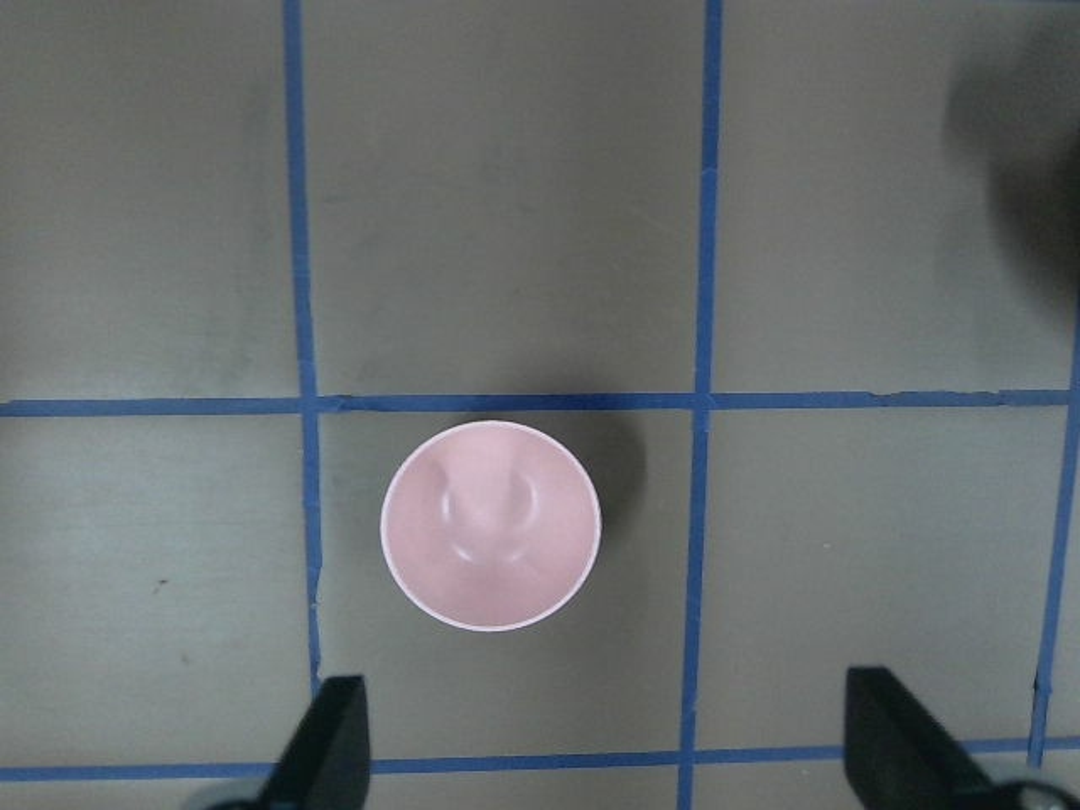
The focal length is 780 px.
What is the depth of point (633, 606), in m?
0.496
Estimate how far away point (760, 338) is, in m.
0.470
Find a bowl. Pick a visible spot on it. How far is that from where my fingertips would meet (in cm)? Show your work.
Where the fingertips would meet: at (601, 689), depth ≈ 16.0 cm
Bowl: at (490, 507), depth ≈ 47.8 cm
Forward = object depth - fingertip depth = 47.8 - 16.0 = 31.8 cm
Right of the fingertips ≈ -4.4 cm
Down from the fingertips ≈ 0.3 cm
Total distance = sqrt(forward^2 + right^2 + down^2) = sqrt(31.8^2 + (-4.4)^2 + 0.3^2) = 32.1 cm
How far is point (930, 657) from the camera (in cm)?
51.0
